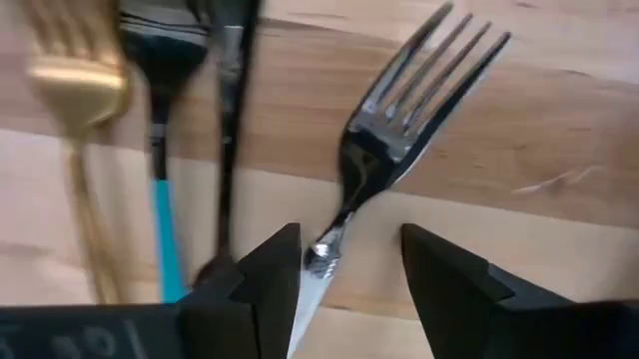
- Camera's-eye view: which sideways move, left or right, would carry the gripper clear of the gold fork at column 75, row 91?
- right
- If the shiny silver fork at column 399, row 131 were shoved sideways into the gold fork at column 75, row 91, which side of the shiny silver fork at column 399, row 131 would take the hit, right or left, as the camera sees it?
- left
